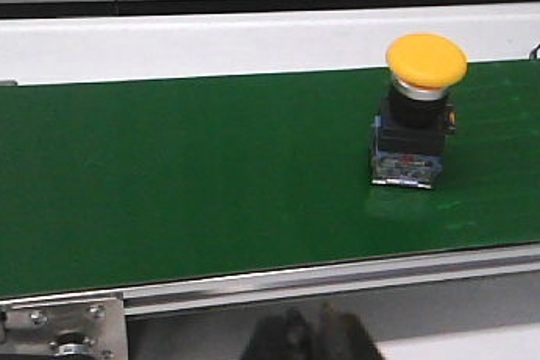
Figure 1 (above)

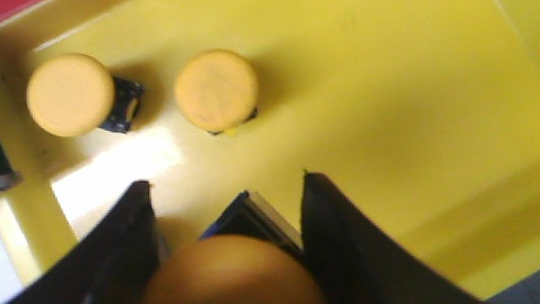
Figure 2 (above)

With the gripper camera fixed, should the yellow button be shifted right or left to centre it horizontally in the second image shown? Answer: right
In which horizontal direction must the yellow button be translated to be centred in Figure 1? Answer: left
